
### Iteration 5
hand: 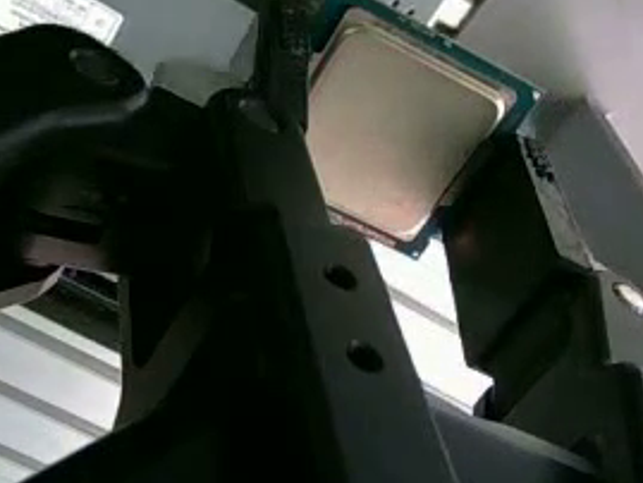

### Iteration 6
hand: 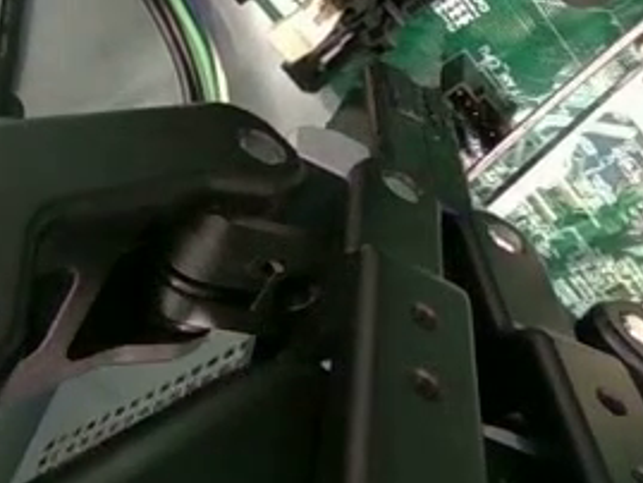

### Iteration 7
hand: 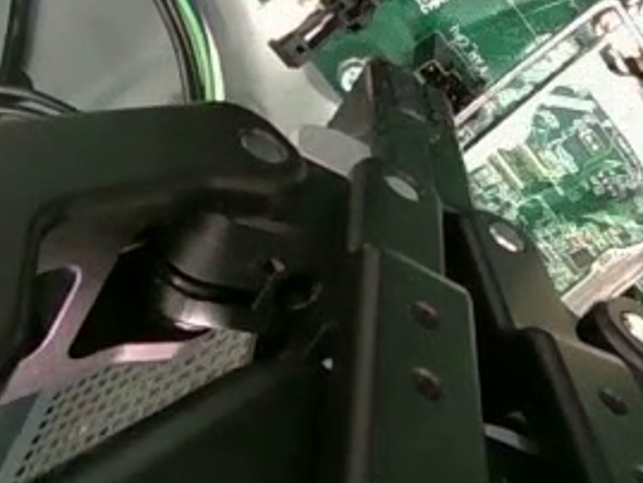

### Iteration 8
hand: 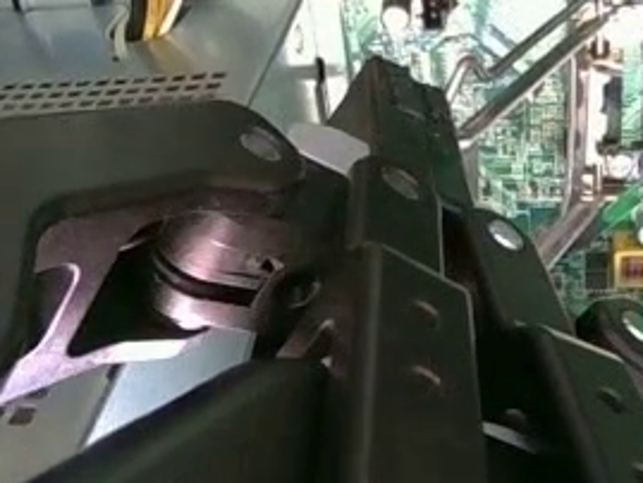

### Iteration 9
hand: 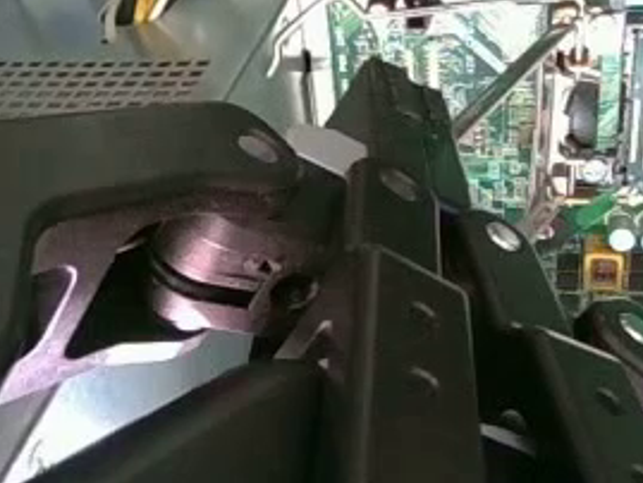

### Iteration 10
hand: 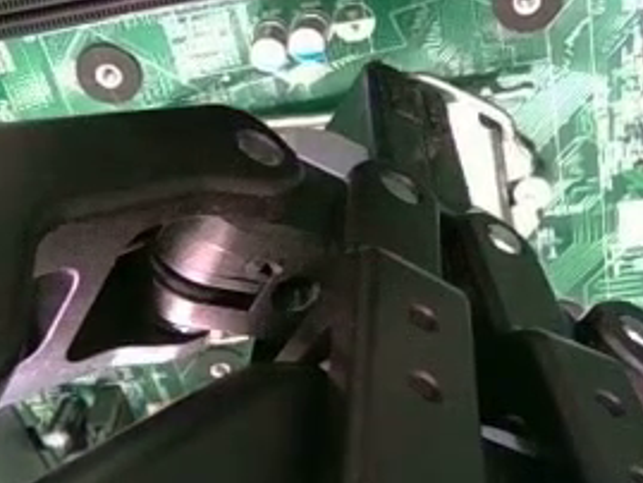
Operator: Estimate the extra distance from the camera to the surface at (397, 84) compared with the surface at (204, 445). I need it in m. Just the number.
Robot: 0.076
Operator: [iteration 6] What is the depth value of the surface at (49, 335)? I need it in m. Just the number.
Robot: 0.100
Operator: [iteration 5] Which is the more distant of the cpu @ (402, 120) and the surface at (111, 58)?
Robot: cpu @ (402, 120)
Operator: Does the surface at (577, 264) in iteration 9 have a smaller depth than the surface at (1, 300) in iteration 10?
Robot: No
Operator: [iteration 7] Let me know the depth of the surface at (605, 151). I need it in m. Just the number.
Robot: 0.197
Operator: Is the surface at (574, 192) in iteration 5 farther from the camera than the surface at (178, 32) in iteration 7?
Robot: Yes
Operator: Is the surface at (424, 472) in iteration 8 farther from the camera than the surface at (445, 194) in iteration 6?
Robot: No
